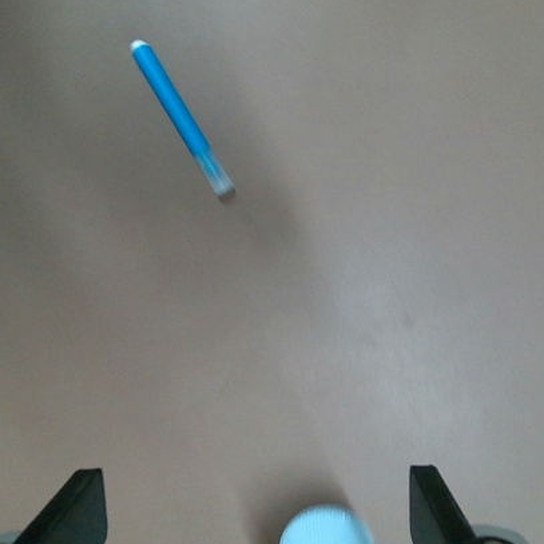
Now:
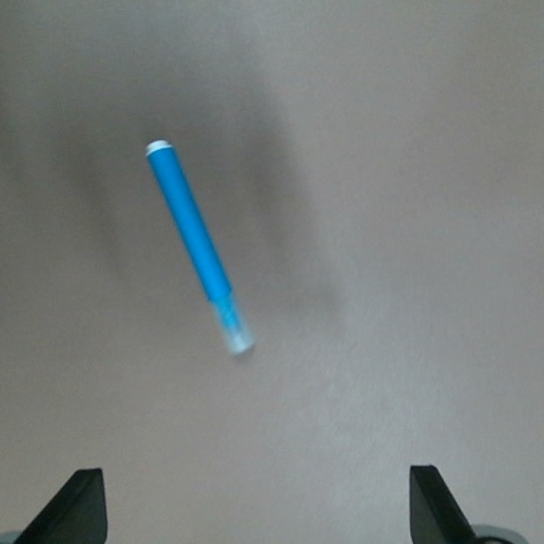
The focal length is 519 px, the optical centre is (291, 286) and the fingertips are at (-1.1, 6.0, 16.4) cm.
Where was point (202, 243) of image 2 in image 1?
[181, 112]
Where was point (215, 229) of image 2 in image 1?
[190, 102]
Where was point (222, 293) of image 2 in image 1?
[202, 147]
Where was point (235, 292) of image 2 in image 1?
[212, 149]
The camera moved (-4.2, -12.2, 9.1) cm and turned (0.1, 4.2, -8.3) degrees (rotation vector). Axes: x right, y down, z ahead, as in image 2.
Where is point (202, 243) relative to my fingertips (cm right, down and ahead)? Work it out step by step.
In image 1: (181, 112)
Lens distortion: small
With the camera's turn undone = (181, 112) rotated by (-0.1, -4.2, 8.3) degrees = (168, 93)
Shift in y = 93 − 243 = -150 px
Pixels from centre = 93 − 286 = -193 px
Depth = (focal length × move down − pixels from centre × move ahead) ÷ shift = (519 × (-12.2) − (-193) × 9.1) ÷ (-150) = (-6331.8 − (-1756.3)) ÷ (-150) = -4575.5 ÷ (-150) = 30.5 cm
Right of the camera = (x − centre x) × depth ÷ focal length = (202 − 291) × 30.5 ÷ 519 = -5.2 cm
Down from the camera = (y − centre y) × depth ÷ focal length = (243 − 286) × 30.5 ÷ 519 = -2.5 cm
Offset = (right, down, depth) − fingertips = (-5.2, -2.5, 30.5) − (-1.1, 6.0, 16.4) = (-4.1, -8.5, 14.1) cm
Would closing now pinch that exact spot? no
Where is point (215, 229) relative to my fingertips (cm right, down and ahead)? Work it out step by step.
In image 1: (190, 102)
Lens distortion: small
With the camera's turn undone = (190, 102) rotated by (-0.1, -4.2, 8.3) degrees = (178, 85)
Shift in y = 85 − 229 = -144 px
Pixels from centre = 85 − 286 = -201 px
Depth = (focal length × move down − pixels from centre × move ahead) ÷ shift = (519 × (-12.2) − (-201) × 9.1) ÷ (-144) = (-6331.8 − (-1829.1)) ÷ (-144) = -4502.7 ÷ (-144) = 31.3 cm
Right of the camera = (x − centre x) × depth ÷ focal length = (215 − 291) × 31.3 ÷ 519 = -4.6 cm
Down from the camera = (y − centre y) × depth ÷ focal length = (229 − 286) × 31.3 ÷ 519 = -3.4 cm
Offset = (right, down, depth) − fingertips = (-4.6, -3.4, 31.3) − (-1.1, 6.0, 16.4) = (-3.5, -9.4, 14.9) cm
Would closing now pinch that exact spot? no
